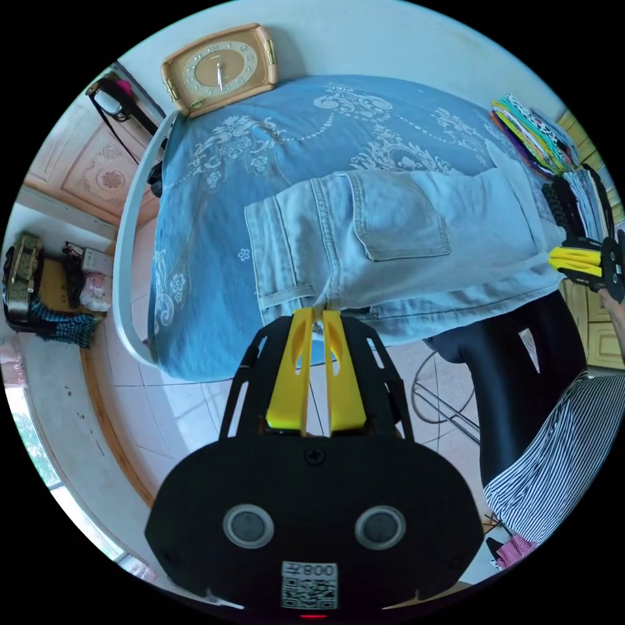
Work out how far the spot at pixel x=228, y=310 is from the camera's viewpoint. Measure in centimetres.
about 33 centimetres

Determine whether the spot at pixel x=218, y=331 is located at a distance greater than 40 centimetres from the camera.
nope

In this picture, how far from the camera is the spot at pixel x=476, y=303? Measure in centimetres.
about 29 centimetres

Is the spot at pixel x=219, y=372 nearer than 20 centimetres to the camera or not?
nope

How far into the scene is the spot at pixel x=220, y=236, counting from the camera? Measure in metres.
about 0.34 metres

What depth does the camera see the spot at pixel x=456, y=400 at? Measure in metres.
about 0.87 metres

